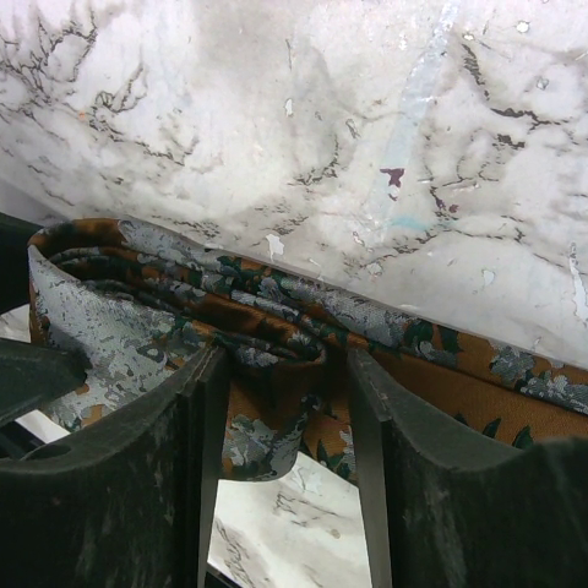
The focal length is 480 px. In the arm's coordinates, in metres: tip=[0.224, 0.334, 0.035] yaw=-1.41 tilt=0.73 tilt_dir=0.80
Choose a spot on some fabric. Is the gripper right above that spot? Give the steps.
Fabric: at (288, 327)
Going straight down, the gripper lands at: (285, 360)
Gap right in the image ≈ -0.003 m
Gap up in the image ≈ 0.009 m
Image right, in the arm's axes = (cos(yaw), sin(yaw)) = (cos(-1.41), sin(-1.41)) = (0.160, -0.987)
Image up, in the arm's axes = (-sin(yaw), cos(yaw)) = (0.987, 0.160)
Move = gap right · image right + gap up · image up = -0.003 · (0.160, -0.987) + 0.009 · (0.987, 0.160) = (0.008, 0.004) m
New position = tip + move = (0.224, 0.334) + (0.008, 0.004) = (0.232, 0.338) m
Distance to move = √(0.008² + 0.004²) = 0.009 m
Lined up (within 0.02 m)? 0.009 < 0.02, so yes
